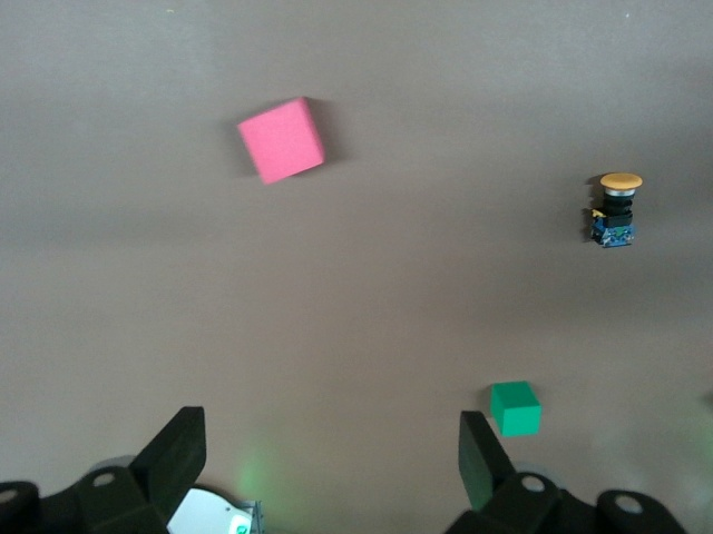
is the green cube at (516, 408) thinner than 0.1 meters across
[A] No [B] Yes
=> B
